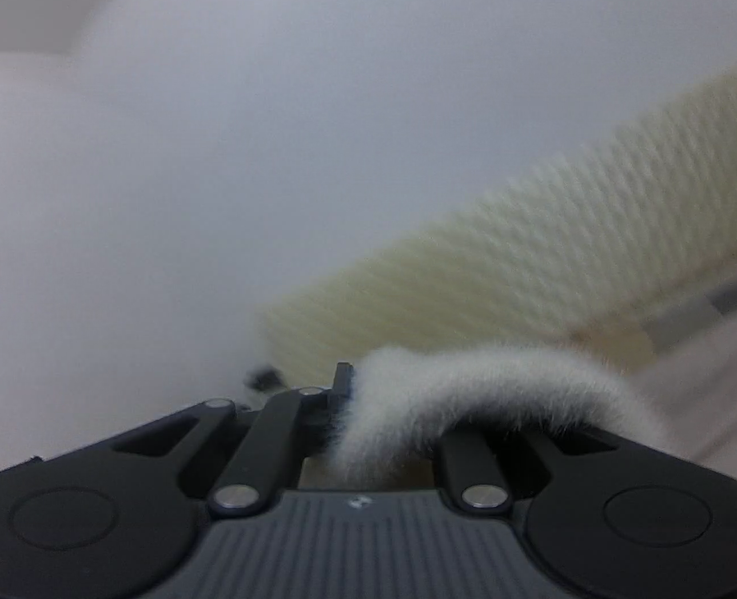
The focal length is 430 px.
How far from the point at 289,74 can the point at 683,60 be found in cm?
107.3

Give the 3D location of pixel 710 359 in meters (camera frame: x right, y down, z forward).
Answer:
(0.599, 0.117, 0.560)

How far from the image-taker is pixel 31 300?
1.125 meters

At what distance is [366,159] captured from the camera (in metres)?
1.076

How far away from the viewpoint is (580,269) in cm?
88.6

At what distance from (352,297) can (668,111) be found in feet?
3.041

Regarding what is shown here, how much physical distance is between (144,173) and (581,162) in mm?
1402

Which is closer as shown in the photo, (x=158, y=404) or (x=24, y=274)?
(x=24, y=274)

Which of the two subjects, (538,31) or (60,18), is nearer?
(538,31)

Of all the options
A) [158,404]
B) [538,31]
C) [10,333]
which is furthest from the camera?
[158,404]

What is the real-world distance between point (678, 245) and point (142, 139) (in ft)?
5.507

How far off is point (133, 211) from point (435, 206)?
113.5 cm

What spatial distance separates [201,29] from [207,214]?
62.9 cm

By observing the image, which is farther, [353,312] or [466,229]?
[353,312]

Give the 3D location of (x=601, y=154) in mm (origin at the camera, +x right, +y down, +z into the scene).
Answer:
(516, -312, 794)

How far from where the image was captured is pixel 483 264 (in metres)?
0.975

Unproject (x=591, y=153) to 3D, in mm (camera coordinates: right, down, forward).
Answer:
(495, -315, 803)

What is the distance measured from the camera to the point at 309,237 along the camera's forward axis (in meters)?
1.209

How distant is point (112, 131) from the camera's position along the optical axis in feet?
4.352

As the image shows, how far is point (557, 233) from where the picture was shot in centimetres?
88.5

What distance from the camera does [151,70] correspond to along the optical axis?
1186 millimetres

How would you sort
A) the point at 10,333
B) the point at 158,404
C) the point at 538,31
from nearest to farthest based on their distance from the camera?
the point at 538,31, the point at 10,333, the point at 158,404

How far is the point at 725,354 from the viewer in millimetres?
544
